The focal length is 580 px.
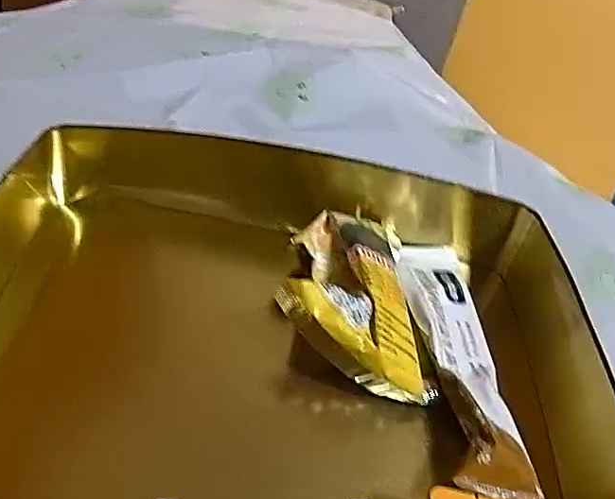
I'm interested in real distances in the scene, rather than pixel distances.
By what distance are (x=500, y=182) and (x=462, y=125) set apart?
8.6cm

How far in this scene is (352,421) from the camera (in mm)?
237

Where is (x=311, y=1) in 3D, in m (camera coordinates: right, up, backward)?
(0.011, 0.354, -0.769)

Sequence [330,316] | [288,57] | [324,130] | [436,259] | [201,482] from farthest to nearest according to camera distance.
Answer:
[288,57], [324,130], [436,259], [330,316], [201,482]

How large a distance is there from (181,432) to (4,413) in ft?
0.241

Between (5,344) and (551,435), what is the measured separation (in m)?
0.254

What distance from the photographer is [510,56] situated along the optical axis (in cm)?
91.9

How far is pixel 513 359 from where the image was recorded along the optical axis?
28.4 cm

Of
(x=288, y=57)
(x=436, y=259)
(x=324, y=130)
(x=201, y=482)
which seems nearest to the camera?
(x=201, y=482)

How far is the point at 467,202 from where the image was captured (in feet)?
1.036

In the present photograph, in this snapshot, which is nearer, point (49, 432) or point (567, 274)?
point (49, 432)

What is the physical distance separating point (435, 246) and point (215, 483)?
0.627 feet

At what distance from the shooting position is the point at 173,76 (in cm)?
45.0

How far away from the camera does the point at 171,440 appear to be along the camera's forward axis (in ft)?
0.692

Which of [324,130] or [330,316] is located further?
[324,130]

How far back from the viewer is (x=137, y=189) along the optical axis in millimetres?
318

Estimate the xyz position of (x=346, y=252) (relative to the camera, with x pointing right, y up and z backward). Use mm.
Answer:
(18, -1, -272)

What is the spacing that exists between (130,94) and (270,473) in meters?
0.319

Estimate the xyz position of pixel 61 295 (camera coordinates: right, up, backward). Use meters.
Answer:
(-0.116, -0.019, -0.256)

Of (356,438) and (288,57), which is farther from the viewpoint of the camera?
(288,57)

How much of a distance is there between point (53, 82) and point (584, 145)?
2.853 feet

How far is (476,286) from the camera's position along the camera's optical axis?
0.326 meters

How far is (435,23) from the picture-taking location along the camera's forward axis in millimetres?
924
